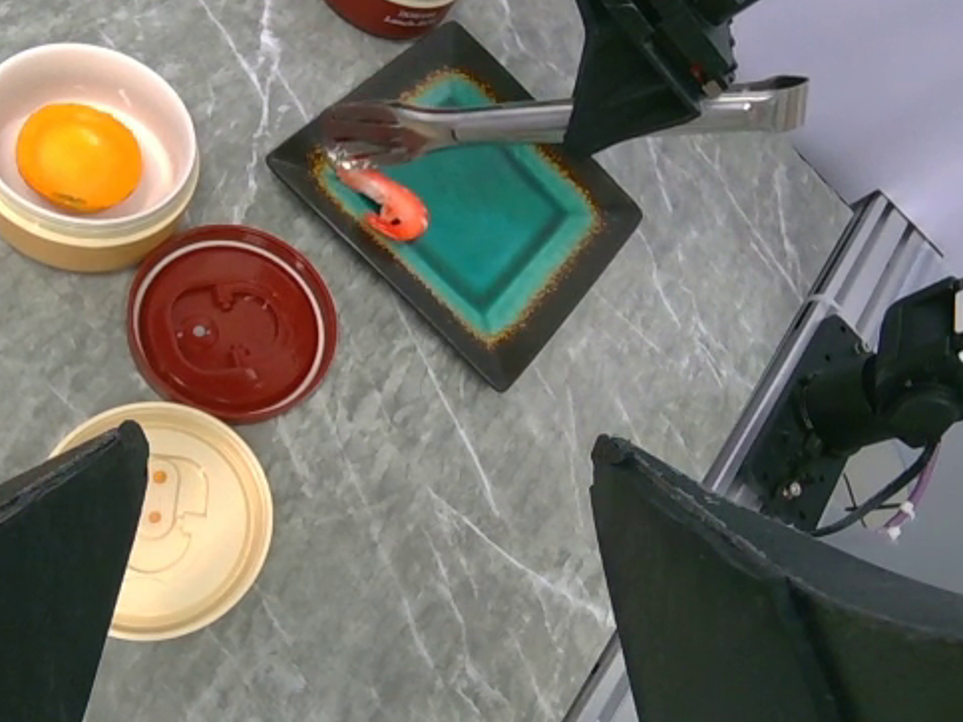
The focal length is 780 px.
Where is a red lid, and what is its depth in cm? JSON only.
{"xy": [229, 311], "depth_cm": 45.1}
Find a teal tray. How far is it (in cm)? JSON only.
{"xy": [530, 221], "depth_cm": 55.6}
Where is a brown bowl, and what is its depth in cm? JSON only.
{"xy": [388, 4], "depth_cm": 54.1}
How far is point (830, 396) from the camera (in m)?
0.571
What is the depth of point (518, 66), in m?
0.625
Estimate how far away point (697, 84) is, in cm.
37.5
